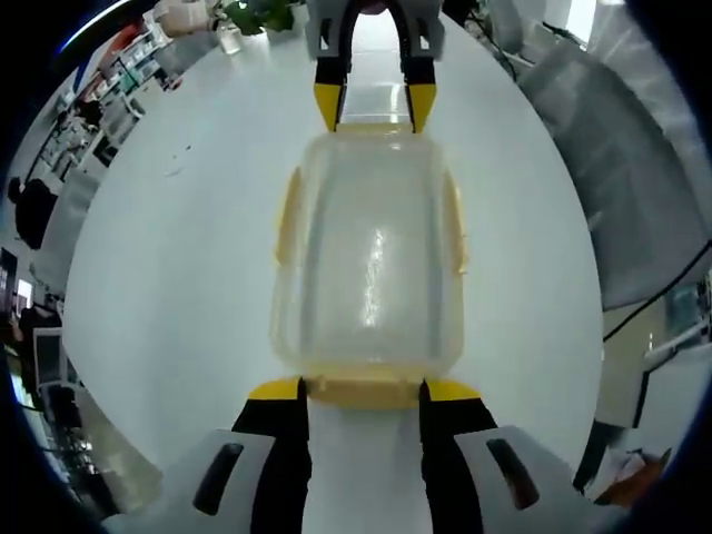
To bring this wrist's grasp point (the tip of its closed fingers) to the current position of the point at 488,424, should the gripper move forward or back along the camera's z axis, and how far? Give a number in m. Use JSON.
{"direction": "back", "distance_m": 0.065}

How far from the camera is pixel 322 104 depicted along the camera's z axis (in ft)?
0.523

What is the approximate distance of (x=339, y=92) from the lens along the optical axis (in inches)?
5.97

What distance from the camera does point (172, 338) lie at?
0.636 feet

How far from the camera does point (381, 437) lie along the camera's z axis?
154 mm

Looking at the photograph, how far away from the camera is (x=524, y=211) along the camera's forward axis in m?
0.200

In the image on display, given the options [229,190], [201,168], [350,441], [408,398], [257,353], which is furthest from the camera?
[201,168]

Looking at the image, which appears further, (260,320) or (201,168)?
(201,168)

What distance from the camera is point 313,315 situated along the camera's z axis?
0.167 meters

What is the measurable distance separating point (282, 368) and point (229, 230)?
0.152 m

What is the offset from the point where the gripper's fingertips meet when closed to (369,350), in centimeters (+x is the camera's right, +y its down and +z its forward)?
(0.8, 0.6, 2.9)

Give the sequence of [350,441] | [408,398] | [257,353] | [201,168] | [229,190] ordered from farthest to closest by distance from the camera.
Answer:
1. [201,168]
2. [229,190]
3. [257,353]
4. [350,441]
5. [408,398]

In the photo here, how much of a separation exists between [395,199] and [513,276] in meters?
0.128

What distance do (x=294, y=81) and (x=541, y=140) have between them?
1.372ft

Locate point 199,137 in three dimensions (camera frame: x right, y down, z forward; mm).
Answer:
(-288, -231, 297)

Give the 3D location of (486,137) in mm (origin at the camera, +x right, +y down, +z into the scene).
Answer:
(157, -164, 235)

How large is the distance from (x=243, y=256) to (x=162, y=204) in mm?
214

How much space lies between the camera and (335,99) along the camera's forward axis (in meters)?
0.156

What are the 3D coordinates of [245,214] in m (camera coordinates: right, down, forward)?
(-0.125, -0.058, 0.228)

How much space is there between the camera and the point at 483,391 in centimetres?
15.7

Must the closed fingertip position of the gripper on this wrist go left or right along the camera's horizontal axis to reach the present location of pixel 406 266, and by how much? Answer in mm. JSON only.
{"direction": "right", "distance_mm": 36}

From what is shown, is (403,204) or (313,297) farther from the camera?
(403,204)

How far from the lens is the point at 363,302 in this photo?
167 mm

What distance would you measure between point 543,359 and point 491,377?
5.9 cm

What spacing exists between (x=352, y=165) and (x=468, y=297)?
15.5 centimetres

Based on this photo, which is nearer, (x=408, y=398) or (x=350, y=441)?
(x=408, y=398)

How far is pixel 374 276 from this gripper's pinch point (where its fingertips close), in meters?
0.067
